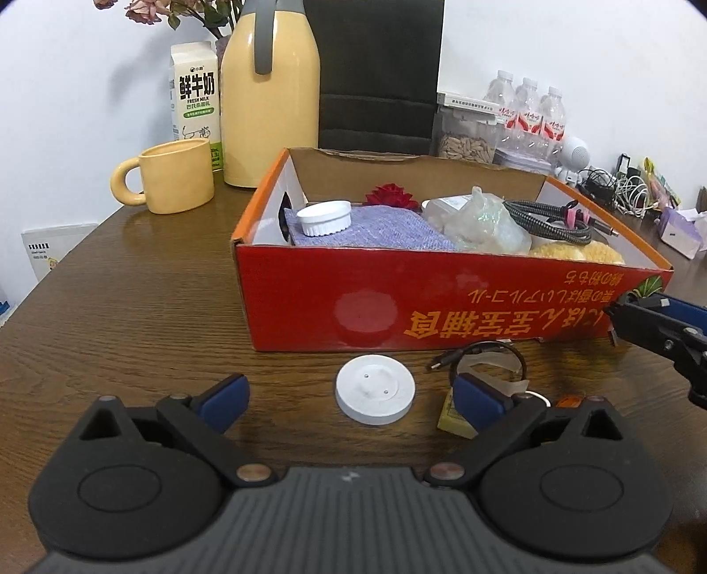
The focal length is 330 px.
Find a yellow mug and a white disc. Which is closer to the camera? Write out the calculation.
Yellow mug: pixel (175, 170), depth: about 32.4 cm
White disc: pixel (374, 385), depth: about 16.2 cm
Depths: 16.2 < 32.4
Closer: white disc
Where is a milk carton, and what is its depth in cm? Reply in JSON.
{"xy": [195, 64], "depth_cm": 37.3}
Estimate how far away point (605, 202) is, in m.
0.57
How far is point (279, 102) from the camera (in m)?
0.35
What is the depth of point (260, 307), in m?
0.16
